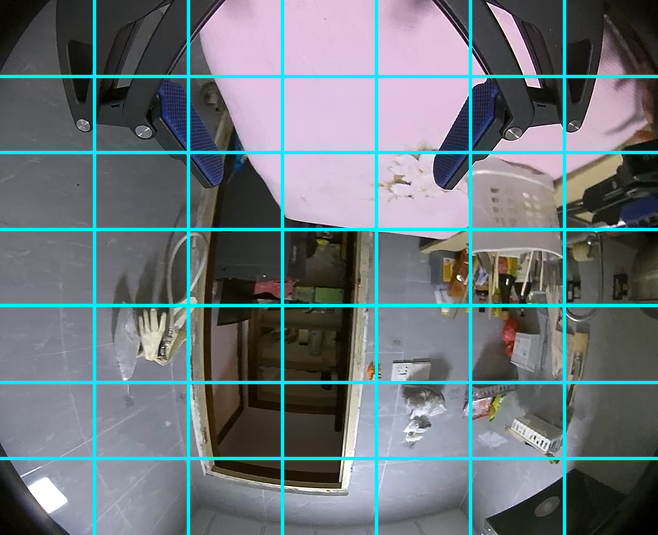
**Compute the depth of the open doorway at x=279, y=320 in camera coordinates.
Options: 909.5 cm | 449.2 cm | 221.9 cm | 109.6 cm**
221.9 cm

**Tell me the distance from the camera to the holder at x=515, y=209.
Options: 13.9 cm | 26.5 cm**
26.5 cm

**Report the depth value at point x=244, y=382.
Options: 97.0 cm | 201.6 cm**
201.6 cm

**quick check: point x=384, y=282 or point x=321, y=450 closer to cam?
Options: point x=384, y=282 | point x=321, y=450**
point x=384, y=282

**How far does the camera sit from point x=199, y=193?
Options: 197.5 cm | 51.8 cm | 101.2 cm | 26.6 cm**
101.2 cm

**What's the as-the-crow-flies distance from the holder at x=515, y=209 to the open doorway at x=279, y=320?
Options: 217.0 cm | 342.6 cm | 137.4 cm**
217.0 cm

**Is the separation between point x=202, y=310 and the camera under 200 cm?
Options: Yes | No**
Yes

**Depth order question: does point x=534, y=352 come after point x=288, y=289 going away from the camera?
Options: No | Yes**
No

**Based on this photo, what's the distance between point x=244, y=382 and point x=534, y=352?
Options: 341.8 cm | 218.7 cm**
218.7 cm

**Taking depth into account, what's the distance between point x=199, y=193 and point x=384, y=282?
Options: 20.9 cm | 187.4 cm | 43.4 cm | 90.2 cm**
90.2 cm

